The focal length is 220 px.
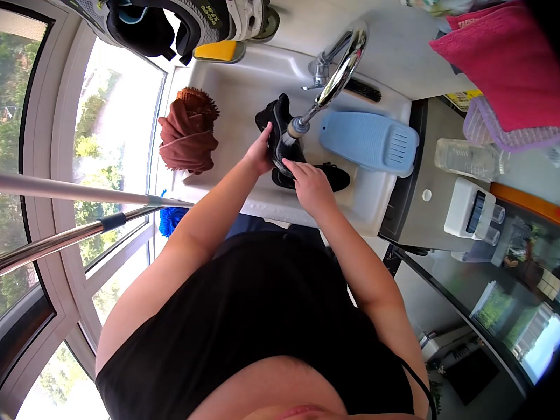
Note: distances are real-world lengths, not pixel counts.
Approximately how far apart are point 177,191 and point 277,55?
49.1cm

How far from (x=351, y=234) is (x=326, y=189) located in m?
0.116

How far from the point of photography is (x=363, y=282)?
1.312 feet

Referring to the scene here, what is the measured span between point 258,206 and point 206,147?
0.744 feet

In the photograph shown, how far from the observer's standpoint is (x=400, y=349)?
23.1cm

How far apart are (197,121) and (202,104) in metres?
0.056

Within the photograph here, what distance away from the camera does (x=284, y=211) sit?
634 millimetres

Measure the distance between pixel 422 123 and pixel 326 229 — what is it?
1.676 ft

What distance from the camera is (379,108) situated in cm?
58.1

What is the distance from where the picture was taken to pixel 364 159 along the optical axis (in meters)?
0.649

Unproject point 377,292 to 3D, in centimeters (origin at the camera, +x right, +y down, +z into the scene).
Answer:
(19.6, 16.4, 37.6)

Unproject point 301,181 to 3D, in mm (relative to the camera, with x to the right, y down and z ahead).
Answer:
(48, -62, 470)

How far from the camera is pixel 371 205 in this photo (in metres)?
0.658

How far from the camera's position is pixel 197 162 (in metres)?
0.551

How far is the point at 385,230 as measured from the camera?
0.731 meters

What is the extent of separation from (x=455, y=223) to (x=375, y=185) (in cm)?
39.0

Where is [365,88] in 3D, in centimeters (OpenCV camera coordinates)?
(25.6, -34.8, 51.9)

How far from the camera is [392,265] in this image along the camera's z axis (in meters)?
1.682
